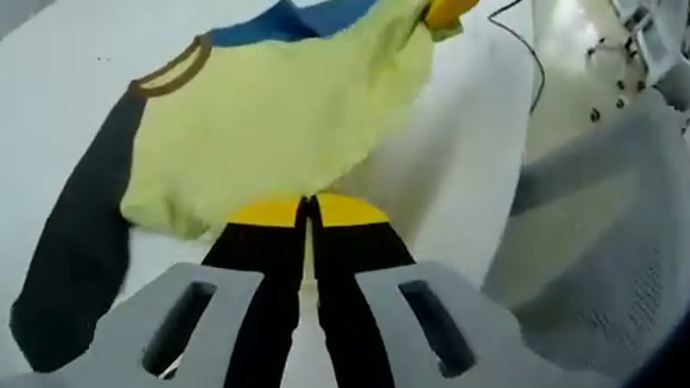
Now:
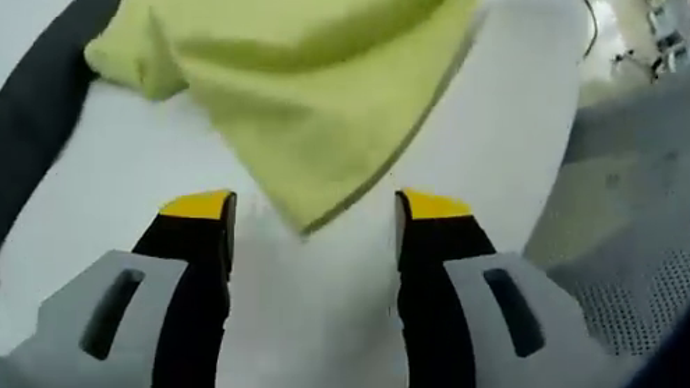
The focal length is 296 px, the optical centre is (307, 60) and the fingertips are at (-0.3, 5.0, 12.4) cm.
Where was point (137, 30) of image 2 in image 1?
[156, 179]
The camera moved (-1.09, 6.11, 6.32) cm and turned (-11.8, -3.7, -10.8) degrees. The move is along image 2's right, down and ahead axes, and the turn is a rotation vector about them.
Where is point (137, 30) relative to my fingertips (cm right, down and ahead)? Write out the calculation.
Match in image 1: (156, 179)
Lens distortion: too large to triangulate
Estimated depth ≈ 17.6 cm
Right of the camera ≈ -11.5 cm
Down from the camera ≈ -2.1 cm
From the fingertips = (right, down, depth) - fingertips = (-11.5, -2.1, 17.6) - (-0.3, 5.0, 12.4) = (-11.2, -7.1, 5.2) cm
Would closing now pinch that exact spot? no
